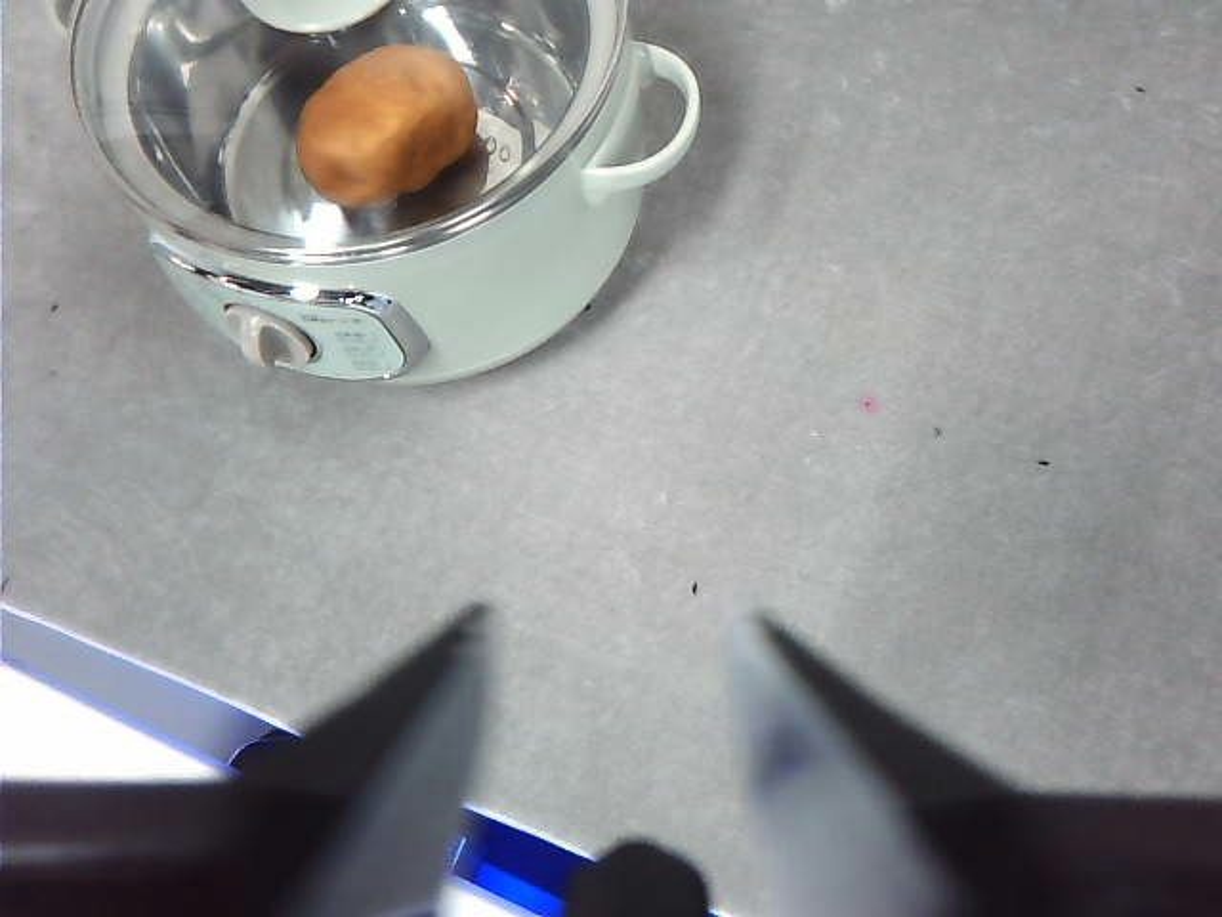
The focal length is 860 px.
- Determine the 3D coordinates of the lid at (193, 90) in the camera frame, defined as x right, y down, z forward, and express them in inches.
= (-8.5, -7.2, 17.1)
- Please state where the orange-brown potato is relative to the camera as three numbers (x, y, z) in inches, using axes x right, y down, z forward.
= (-4.2, -5.9, 15.3)
